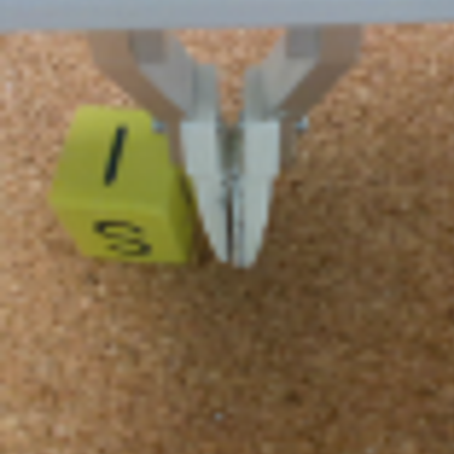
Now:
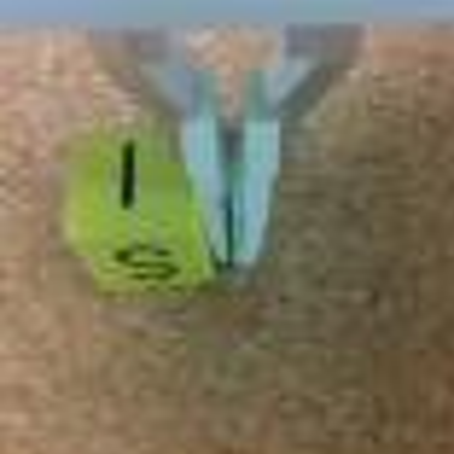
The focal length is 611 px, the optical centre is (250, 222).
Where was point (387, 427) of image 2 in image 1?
[195, 372]
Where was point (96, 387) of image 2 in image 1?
out of view
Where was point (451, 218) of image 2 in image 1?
[285, 190]
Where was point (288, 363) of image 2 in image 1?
[117, 315]
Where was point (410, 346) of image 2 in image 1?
[228, 302]
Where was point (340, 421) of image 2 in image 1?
[155, 366]
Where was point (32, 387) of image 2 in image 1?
out of view
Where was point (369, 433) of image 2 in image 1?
[178, 377]
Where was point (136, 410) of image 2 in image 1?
out of view
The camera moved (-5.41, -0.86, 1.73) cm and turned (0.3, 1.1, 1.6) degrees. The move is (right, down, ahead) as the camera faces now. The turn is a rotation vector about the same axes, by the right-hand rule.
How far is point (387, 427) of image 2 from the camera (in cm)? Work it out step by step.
Match in image 1: (195, 372)
Lens distortion: small
Corrected for the turn = (195, 372) rotated by (-0.3, -1.1, -1.6) degrees = (187, 377)
Parallax in x = 187 - 387 = -200 px
Pixels from centre = 187 - 250 = -63 px
Depth = (focal length × move right - pixels from centre × move ahead) / parallax = (611 × (-5.41) - (-63) × 1.73) / (-200) = (-3305.51 - (-108.99)) / (-200) = -3196.52 / (-200) = 16.0 cm
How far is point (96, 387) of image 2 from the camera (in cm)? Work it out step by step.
Match in image 1: out of view, so can't triangulate
Depth ≈ 17.0 cm
